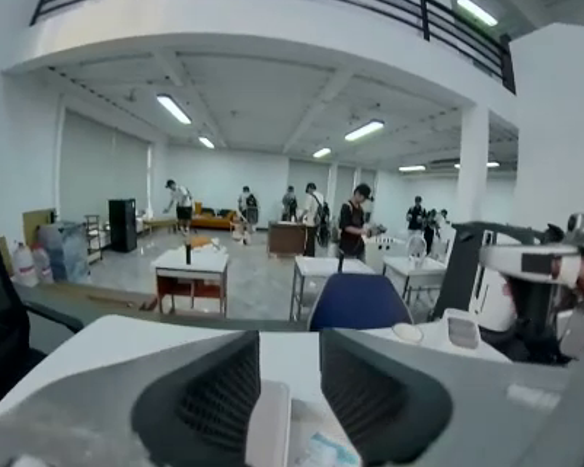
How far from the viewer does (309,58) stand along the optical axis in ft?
5.96

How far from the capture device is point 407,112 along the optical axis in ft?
9.06

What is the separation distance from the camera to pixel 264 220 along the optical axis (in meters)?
5.19

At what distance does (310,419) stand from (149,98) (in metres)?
4.22

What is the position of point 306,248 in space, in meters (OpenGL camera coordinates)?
(0.298, -0.300, -4.450)

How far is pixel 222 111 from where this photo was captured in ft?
11.31

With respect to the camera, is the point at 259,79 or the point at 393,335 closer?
the point at 393,335

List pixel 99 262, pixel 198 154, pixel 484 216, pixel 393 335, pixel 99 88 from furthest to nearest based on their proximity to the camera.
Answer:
1. pixel 198 154
2. pixel 99 262
3. pixel 99 88
4. pixel 484 216
5. pixel 393 335

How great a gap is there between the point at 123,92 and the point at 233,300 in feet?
11.67

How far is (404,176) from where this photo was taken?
4835 millimetres

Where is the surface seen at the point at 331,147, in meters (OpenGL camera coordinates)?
(0.902, 1.937, -4.699)

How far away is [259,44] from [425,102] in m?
2.22

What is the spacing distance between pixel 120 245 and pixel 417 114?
216.37 inches

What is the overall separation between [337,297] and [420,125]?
11.637 feet

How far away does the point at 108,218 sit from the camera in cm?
352.0

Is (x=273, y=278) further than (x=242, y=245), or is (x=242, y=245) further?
(x=242, y=245)

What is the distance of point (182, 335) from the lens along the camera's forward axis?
0.52 metres

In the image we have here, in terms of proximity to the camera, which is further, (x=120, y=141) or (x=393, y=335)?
(x=120, y=141)

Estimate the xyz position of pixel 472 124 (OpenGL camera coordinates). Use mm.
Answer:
(1881, 1099, -1749)

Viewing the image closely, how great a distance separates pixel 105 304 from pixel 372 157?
541.4 cm

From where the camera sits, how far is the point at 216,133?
437.3 cm

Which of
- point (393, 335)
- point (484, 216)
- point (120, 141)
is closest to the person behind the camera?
point (393, 335)

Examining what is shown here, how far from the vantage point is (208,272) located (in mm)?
1634
